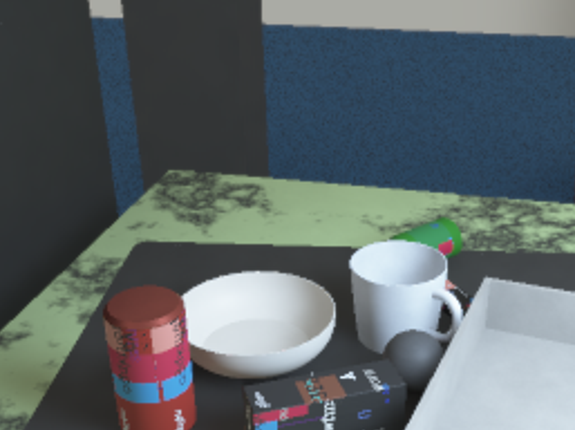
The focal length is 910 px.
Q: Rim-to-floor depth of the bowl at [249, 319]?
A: 42 mm
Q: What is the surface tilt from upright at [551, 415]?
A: 90 degrees
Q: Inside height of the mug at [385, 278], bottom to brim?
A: 76 mm
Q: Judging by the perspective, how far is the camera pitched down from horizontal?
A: 25 degrees
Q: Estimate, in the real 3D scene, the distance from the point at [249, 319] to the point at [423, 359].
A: 216 mm
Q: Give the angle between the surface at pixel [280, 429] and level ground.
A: 90 degrees
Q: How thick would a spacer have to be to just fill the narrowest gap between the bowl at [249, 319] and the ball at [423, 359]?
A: 54 mm
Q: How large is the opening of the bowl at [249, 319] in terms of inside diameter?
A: 154 mm
